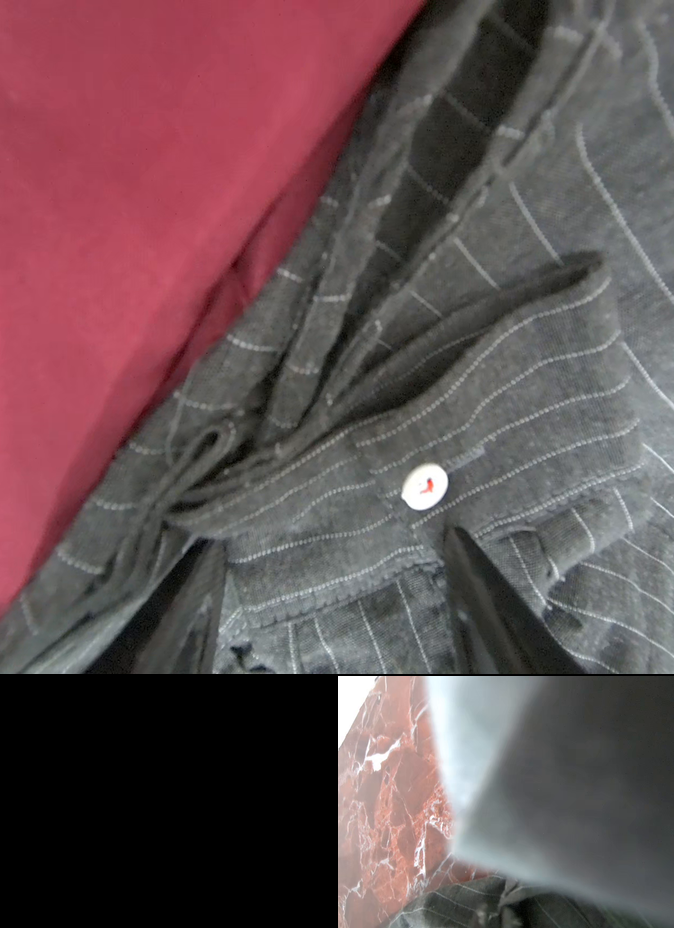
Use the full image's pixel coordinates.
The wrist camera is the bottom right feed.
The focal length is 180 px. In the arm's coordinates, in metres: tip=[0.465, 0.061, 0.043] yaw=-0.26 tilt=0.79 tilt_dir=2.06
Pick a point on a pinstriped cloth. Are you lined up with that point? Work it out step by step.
Pinstriped cloth: pixel (423, 923)
Spot straight below the gripper: (510, 896)
Offset right in the image ≈ -0.060 m
Offset up in the image ≈ -0.024 m
Image right, in the arm's axes = (cos(yaw), sin(yaw)) = (cos(-0.26), sin(-0.26)) = (0.966, -0.257)
Image up, in the arm's axes = (-sin(yaw), cos(yaw)) = (0.257, 0.966)
Move = offset right × image right + offset up × image up = -0.060 × (0.966, -0.257) + (-0.024) × (0.257, 0.966) = (-0.064, -0.008) m
Goal = tip + move = (0.465, 0.061) + (-0.064, -0.008) = (0.401, 0.053) m
Distance to move = √((-0.064)² + (-0.008)²) = 0.064 m
Lined up (within 0.02 m)? 0.064 ≥ 0.02, so no
